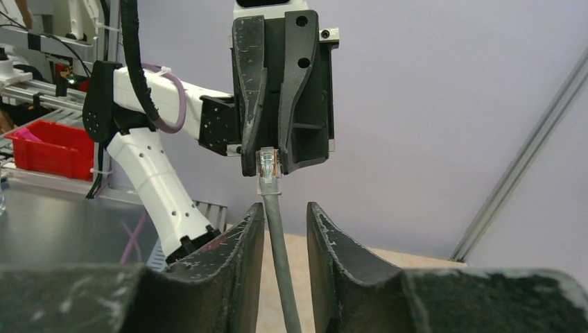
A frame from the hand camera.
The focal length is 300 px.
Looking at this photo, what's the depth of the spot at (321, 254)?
8.9 cm.
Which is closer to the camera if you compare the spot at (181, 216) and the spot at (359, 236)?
The spot at (181, 216).
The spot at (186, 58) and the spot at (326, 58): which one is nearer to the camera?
The spot at (326, 58).
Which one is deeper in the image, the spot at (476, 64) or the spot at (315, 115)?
The spot at (476, 64).
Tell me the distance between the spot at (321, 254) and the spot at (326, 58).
15.7 cm.
